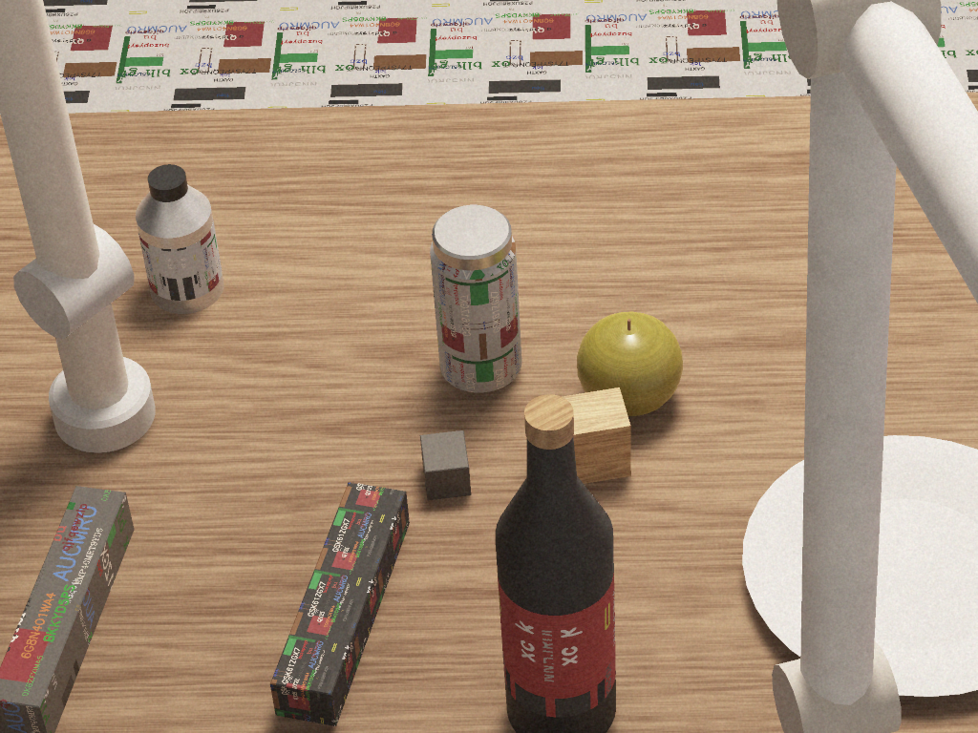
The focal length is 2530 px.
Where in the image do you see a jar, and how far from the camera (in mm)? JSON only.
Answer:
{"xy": [476, 298], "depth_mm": 1882}

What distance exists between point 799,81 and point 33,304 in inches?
69.09

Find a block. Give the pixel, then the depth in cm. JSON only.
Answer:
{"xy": [445, 465], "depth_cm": 187.0}

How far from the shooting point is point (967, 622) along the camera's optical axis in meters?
1.78

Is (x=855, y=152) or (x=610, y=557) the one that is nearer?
(x=855, y=152)

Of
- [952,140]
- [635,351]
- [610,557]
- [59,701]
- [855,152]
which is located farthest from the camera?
[635,351]

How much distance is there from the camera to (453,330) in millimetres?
1915

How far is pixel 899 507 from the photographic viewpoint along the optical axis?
73.21 inches

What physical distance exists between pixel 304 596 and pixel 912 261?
593 millimetres

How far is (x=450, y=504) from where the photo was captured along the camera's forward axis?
188.7cm

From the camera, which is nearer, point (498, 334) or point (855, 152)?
point (855, 152)

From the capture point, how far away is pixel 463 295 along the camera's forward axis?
1.88 m

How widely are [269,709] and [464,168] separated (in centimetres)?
57.4

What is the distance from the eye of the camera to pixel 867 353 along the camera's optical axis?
134.4 centimetres

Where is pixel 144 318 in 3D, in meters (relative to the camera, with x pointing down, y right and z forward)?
(-0.039, -0.277, 2.039)

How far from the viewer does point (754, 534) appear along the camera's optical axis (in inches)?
72.10

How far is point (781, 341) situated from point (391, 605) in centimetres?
39.3

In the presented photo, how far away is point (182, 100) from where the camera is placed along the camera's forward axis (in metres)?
3.43

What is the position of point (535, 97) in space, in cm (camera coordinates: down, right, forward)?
(-36.1, 6.2, 340.0)
